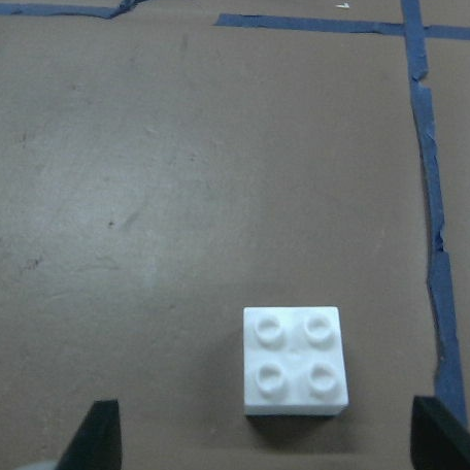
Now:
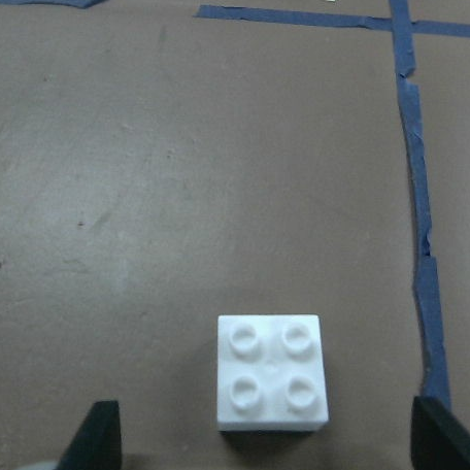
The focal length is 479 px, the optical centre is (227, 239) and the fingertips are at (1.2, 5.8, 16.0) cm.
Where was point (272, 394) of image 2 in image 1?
[296, 379]
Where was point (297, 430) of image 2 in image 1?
[318, 414]
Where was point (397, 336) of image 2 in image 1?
[412, 327]
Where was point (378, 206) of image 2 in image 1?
[393, 204]
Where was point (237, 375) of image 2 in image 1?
[262, 362]
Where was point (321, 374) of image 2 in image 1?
[340, 361]
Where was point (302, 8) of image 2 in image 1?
[317, 15]
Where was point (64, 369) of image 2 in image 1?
[99, 358]
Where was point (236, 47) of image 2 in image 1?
[254, 54]
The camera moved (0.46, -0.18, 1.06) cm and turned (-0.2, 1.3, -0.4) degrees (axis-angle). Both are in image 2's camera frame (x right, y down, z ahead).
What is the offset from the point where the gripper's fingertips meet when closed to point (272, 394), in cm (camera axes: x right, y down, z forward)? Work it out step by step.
Same point in image 1: (296, 379)
Lens distortion: small
With the camera's turn undone = (296, 379) rotated by (0.2, -1.3, 0.4) degrees = (284, 377)
Disparity in y = 377 - 394 = -17 px
Pixels from centre = 377 - 239 = 138 px
Depth = (focal length * move down - pixels from centre * move ahead) / disparity = (479 * (-0.18) - 138 * 1.06) / (-17) = (-86.22 - 146.28) / (-17) = -232.5 / (-17) = 13.7 cm
Right of the camera = (x - centre x) * depth / focal length = (272 - 227) * 13.7 / 479 = 1.3 cm
Down from the camera = (y - centre y) * depth / focal length = (394 - 239) * 13.7 / 479 = 4.4 cm
Offset = (right, down, depth) - fingertips = (1.3, 4.4, 13.7) - (1.2, 5.8, 16.0) = (0.1, -1.4, -2.3) cm
Is that point where the fingertips would close? maybe
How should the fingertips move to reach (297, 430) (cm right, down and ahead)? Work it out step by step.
Same point in image 1: (318, 414)
Lens distortion: small
With the camera's turn undone = (318, 414) rotated by (0.2, -1.3, 0.4) degrees = (305, 412)
Disparity in y = 412 - 430 = -18 px
Pixels from centre = 412 - 239 = 173 px
Depth = (focal length * move down - pixels from centre * move ahead) / disparity = (479 * (-0.18) - 173 * 1.06) / (-18) = (-86.22 - 183.38) / (-18) = -269.6 / (-18) = 15.0 cm
Right of the camera = (x - centre x) * depth / focal length = (297 - 227) * 15.0 / 479 = 2.2 cm
Down from the camera = (y - centre y) * depth / focal length = (430 - 239) * 15.0 / 479 = 6.0 cm
Offset = (right, down, depth) - fingertips = (2.2, 6.0, 15.0) - (1.2, 5.8, 16.0) = (1.0, 0.2, -1.0) cm
Is that point where the fingertips would close? yes
